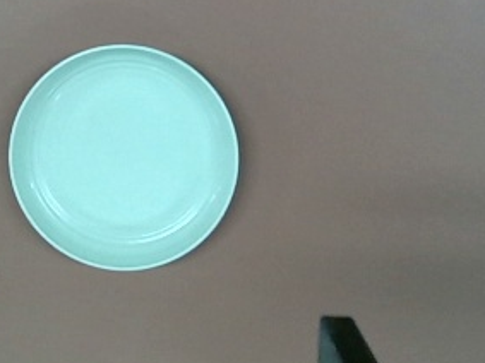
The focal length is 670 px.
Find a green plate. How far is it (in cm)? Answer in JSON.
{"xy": [122, 139], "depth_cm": 59.2}
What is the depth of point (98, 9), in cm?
58.4
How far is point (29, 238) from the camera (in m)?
0.610
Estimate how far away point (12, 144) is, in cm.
57.3
